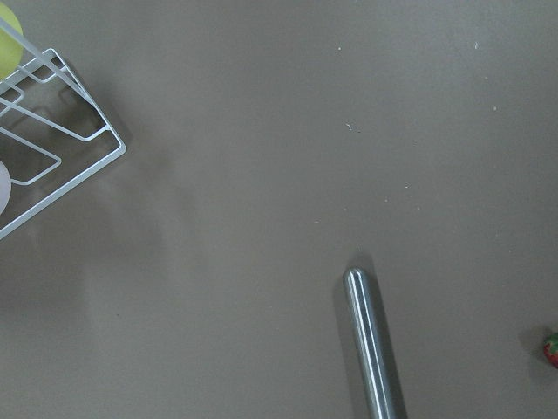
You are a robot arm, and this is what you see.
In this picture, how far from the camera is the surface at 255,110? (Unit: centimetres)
Looking through the camera, the surface at 255,110 is about 42.2 centimetres away.
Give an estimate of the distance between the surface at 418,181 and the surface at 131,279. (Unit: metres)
In the real scene, the surface at 418,181 and the surface at 131,279 are separated by 0.303 metres, point to point.
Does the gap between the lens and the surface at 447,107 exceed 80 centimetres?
no
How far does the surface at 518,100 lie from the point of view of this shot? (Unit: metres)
From the viewpoint of this photo, the surface at 518,100 is 0.426 metres away.
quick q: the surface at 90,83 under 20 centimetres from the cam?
no
